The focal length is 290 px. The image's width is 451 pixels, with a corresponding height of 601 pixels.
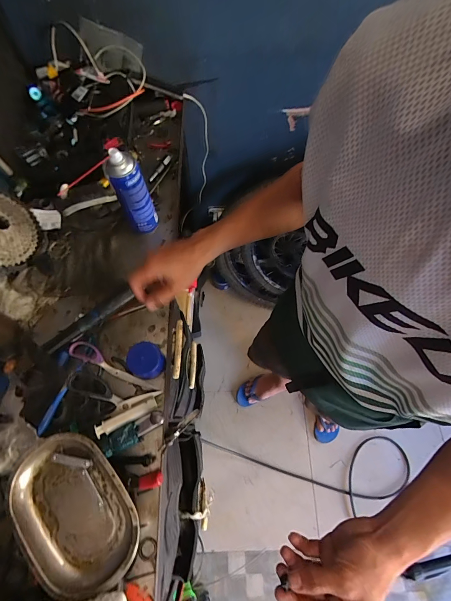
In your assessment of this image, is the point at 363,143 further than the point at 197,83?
No

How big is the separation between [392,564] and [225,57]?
3.550ft

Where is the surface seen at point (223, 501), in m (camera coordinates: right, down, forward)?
(-0.010, 0.802, 1.171)

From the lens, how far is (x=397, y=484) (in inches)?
47.23

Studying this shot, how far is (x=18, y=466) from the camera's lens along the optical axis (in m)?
0.45

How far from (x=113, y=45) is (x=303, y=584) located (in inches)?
45.65

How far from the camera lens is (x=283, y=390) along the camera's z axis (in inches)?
51.20

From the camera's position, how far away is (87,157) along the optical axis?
0.73 meters

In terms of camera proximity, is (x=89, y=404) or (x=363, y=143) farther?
(x=89, y=404)

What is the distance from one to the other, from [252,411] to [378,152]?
1.25 m

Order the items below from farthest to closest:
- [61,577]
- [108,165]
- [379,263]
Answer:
1. [108,165]
2. [61,577]
3. [379,263]

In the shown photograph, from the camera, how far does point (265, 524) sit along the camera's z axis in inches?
44.95

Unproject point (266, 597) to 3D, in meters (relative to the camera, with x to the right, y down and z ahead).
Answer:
(0.149, 1.081, 1.065)

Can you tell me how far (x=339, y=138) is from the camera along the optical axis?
0.24 m

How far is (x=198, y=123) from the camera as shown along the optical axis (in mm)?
953

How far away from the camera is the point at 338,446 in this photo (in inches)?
50.20

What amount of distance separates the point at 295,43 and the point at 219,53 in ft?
0.79

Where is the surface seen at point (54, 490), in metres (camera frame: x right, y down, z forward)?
(-0.270, 0.300, 0.463)

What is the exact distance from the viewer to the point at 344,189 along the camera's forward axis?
0.839 ft

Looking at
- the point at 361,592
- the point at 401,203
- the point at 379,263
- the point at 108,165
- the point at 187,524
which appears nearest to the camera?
the point at 401,203

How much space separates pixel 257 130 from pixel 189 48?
1.269 ft

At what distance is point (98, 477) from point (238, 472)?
909 millimetres

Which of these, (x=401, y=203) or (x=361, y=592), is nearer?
(x=401, y=203)
